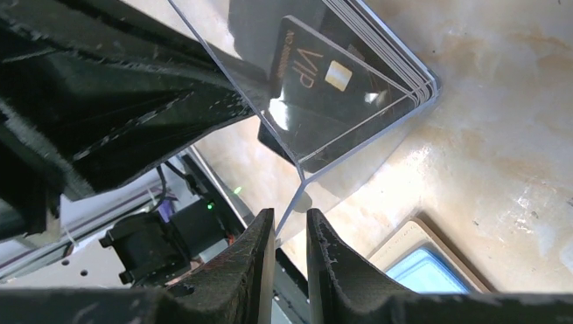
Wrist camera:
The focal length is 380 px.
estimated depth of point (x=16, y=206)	123 mm
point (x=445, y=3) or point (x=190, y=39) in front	Point (x=445, y=3)
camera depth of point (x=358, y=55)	135 mm
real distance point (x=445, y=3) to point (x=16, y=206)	149 mm
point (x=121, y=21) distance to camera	123 mm
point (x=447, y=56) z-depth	120 mm
